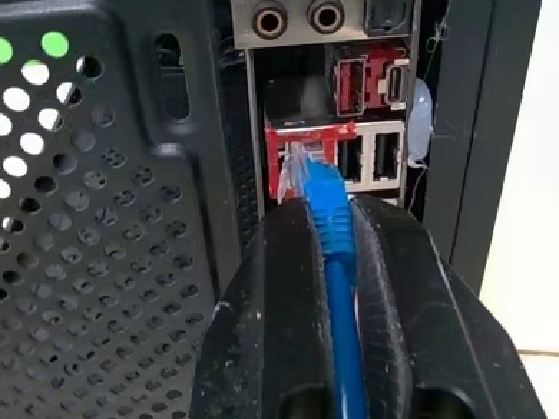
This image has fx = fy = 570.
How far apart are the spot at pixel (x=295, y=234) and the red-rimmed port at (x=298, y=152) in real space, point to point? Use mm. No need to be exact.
46

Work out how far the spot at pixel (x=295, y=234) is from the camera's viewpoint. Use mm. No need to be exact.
78

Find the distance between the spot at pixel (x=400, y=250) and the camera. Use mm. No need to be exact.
76

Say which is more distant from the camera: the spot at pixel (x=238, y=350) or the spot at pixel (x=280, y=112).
spot at pixel (x=280, y=112)

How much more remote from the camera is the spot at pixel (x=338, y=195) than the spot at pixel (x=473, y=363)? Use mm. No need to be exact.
40

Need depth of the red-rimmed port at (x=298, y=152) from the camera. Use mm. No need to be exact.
122

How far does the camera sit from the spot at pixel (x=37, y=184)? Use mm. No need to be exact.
121

